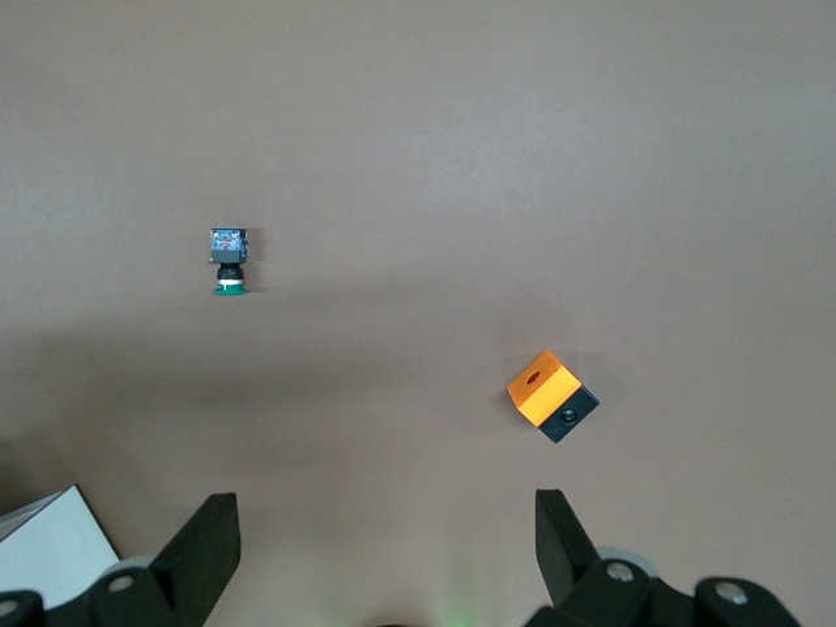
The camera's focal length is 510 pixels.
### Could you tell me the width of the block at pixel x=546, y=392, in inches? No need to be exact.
In reality, the block at pixel x=546, y=392 is 4in wide.

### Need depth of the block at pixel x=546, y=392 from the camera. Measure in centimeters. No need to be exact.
The block at pixel x=546, y=392 lies at roughly 58cm from the camera.

